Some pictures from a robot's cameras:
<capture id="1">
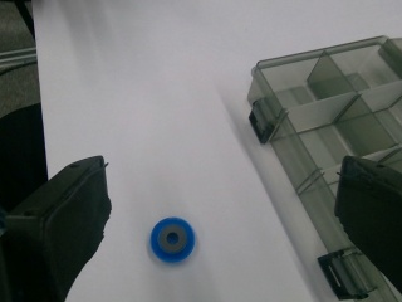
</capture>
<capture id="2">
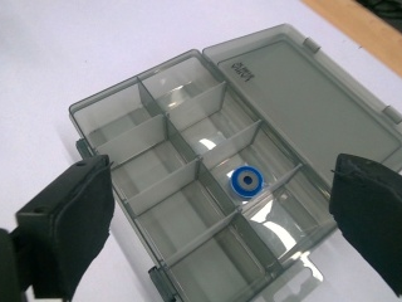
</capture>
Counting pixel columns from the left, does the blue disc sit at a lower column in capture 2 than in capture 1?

no

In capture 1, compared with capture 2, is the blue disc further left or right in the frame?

left

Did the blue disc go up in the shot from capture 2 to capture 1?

no

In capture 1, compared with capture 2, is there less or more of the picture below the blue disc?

less

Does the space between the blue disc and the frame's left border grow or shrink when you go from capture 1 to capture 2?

grow

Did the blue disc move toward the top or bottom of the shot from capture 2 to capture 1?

bottom

